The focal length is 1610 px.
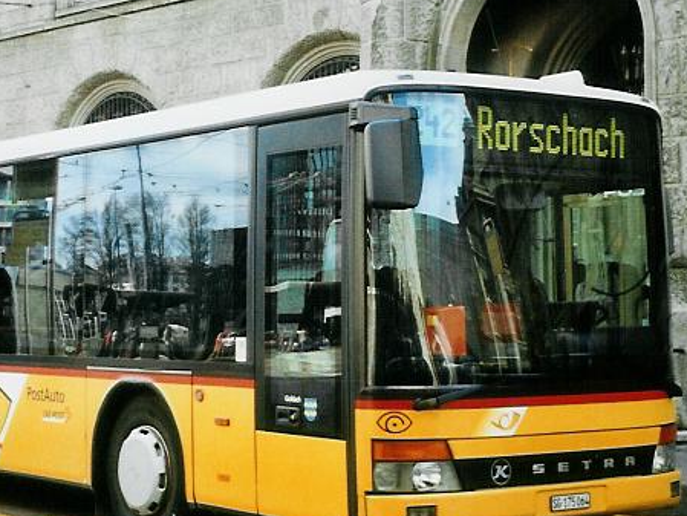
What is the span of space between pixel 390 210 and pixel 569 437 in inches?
64.1

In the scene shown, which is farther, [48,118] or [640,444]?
[48,118]

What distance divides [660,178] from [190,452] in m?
3.29

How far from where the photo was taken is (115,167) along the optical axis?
1101 cm

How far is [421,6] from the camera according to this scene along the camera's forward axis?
20.5 m

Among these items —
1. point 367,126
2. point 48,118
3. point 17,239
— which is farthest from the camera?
point 48,118

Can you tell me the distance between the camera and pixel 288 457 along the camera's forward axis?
907 centimetres

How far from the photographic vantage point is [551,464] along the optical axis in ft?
29.0

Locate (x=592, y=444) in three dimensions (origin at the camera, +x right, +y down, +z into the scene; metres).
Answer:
(1.37, 1.03, 9.02)

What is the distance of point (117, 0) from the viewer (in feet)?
91.6

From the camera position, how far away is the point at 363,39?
2100cm

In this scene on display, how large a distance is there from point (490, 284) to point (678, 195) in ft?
31.8

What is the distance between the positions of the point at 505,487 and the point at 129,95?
20280 mm

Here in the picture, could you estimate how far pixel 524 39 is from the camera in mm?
21798

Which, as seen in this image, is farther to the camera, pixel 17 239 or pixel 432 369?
pixel 17 239

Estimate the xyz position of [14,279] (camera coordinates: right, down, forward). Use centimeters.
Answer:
(-249, 16, 1211)

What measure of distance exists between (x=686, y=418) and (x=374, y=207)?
9.69 metres

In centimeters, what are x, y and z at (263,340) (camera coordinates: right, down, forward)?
(-46, 48, 940)

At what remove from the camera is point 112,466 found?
10.9 metres

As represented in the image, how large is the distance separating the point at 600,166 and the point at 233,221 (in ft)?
7.20

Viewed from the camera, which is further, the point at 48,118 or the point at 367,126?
the point at 48,118

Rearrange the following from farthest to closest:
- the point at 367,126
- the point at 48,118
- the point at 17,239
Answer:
the point at 48,118 → the point at 17,239 → the point at 367,126

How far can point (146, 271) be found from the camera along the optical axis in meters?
10.6
